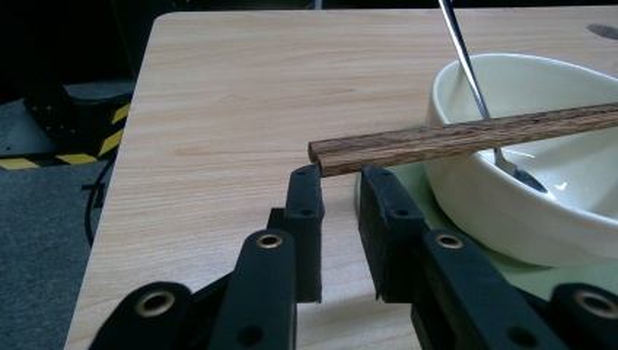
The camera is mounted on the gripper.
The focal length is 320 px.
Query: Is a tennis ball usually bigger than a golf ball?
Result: Yes, a tennis ball is bigger, at about 6.7 cm across compared with about 4.3 cm for a golf ball.
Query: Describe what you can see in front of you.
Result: My two dark gripper fingers reach over a light wood-grain table. On the right, a white bowl with a metal spoon in it sits on something flat and green, and brown wooden sticks that look like chopsticks lie across the bowl. Beyond the table's left edge there is a grey-blue floor and some yellow-and-black striped marking.
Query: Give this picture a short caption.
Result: Robot gripper near chopsticks on a white bowl
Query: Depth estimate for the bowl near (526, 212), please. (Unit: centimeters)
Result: 11.6 centimeters
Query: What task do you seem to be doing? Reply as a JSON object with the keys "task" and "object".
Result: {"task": "picking up or putting down", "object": "brown wooden sticks, probably chopsticks"}
